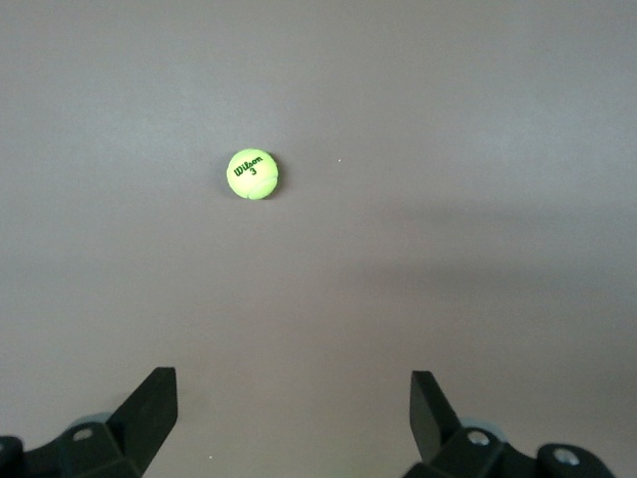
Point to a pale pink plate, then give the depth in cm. not in the image
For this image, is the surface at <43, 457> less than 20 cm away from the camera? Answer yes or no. yes
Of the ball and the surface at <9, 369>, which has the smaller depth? ball
